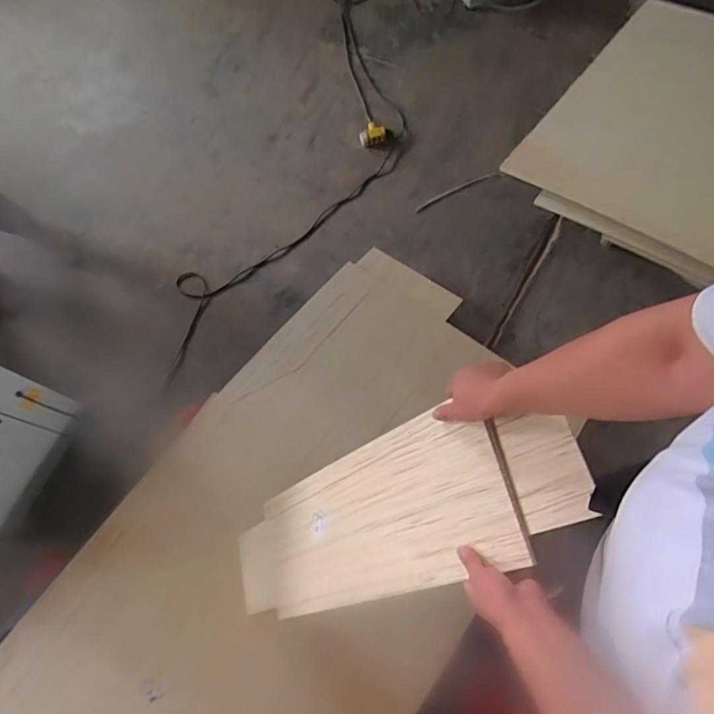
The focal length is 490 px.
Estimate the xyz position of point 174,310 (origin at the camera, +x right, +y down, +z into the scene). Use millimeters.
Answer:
(-622, -159, 1658)

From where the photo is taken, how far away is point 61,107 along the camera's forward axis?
2.150 metres

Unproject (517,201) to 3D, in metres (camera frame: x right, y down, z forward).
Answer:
(0.590, -0.573, 1.794)

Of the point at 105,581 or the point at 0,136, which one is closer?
the point at 105,581

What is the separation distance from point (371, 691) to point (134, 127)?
6.807 feet

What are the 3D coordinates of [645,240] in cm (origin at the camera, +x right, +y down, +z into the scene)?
(72.2, -29.1, 121.5)

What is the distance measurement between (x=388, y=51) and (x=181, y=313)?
4.468 feet

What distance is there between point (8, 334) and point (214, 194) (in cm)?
100.5

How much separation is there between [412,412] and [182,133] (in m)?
1.412

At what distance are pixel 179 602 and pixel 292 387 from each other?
62.9 cm

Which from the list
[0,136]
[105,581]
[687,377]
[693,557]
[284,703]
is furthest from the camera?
[0,136]

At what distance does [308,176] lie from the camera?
196.0 centimetres

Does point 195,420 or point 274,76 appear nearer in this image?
point 195,420

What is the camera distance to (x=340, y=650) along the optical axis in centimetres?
113.3

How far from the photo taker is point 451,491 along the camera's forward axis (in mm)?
732

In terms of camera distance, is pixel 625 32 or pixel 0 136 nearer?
pixel 625 32

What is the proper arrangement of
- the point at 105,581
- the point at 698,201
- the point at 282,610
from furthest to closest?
the point at 698,201 > the point at 105,581 > the point at 282,610

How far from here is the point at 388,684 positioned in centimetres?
110.8

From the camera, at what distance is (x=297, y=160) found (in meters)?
1.913

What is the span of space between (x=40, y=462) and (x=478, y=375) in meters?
1.351

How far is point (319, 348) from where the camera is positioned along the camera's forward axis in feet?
4.950

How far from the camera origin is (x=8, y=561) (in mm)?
1388

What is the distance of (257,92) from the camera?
6.143 feet
